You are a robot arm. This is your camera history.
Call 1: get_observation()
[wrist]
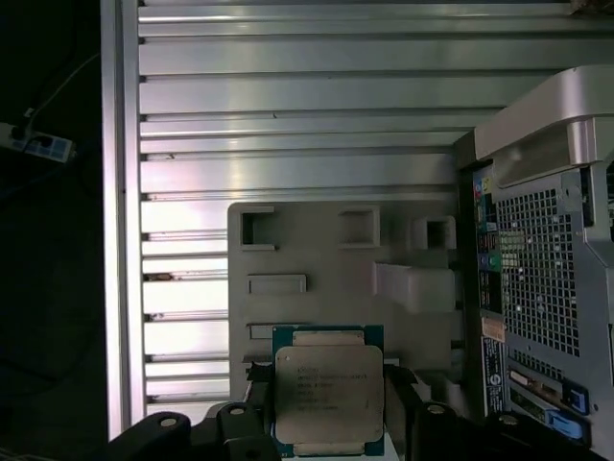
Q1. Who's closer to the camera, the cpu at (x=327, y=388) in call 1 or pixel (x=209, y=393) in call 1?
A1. the cpu at (x=327, y=388) in call 1

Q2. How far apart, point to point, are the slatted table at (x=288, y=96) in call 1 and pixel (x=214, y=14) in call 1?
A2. 11.3 cm

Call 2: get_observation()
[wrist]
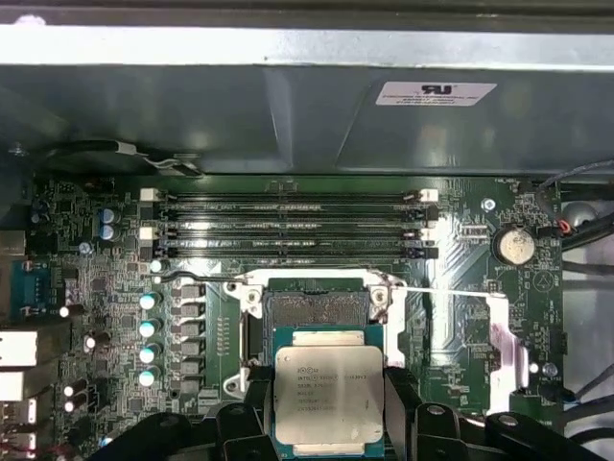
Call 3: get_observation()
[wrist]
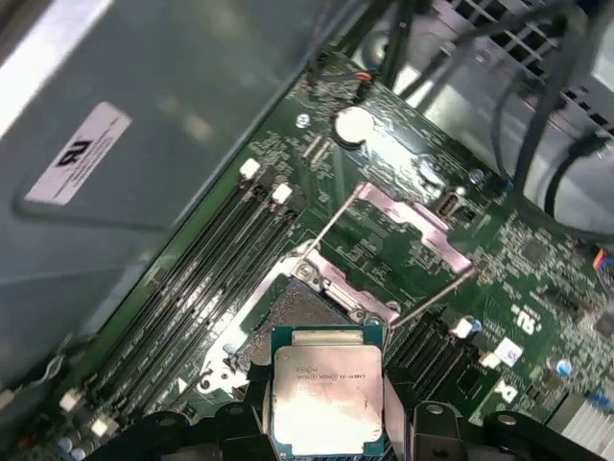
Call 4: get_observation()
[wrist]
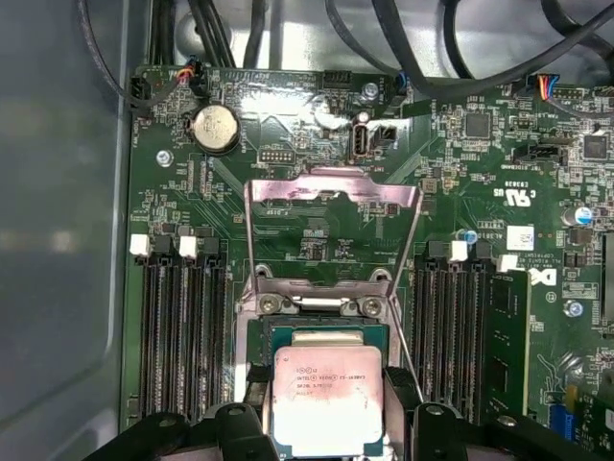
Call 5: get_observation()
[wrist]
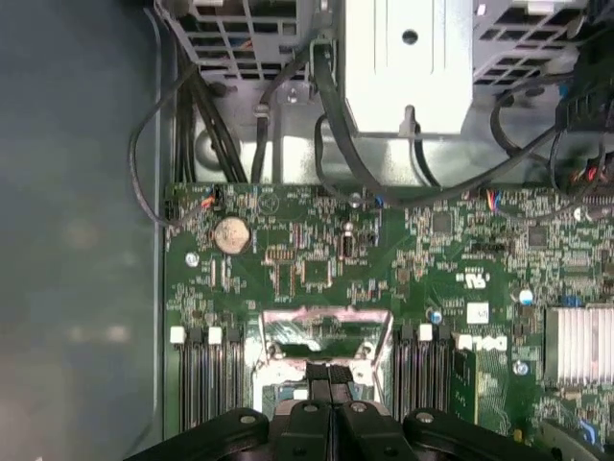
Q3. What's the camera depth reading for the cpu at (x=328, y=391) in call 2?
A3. 15.0 cm

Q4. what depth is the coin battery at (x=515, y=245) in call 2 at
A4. 21.2 cm

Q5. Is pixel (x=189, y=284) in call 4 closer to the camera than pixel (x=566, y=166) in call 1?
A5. yes

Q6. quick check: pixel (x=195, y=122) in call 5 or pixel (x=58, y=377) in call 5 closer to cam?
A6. pixel (x=58, y=377) in call 5

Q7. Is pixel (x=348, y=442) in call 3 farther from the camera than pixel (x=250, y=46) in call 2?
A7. yes

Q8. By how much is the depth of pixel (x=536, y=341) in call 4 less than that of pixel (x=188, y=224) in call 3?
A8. 2.8 cm

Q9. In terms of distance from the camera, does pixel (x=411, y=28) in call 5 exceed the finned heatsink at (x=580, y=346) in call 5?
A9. no

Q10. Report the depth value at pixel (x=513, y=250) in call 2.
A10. 21.2 cm

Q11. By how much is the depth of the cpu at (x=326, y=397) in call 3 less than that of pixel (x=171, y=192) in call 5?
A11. 7.4 cm

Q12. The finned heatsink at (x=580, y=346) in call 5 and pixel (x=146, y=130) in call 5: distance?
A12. 27.4 cm

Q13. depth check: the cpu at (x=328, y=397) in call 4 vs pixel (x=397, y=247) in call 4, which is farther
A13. pixel (x=397, y=247) in call 4

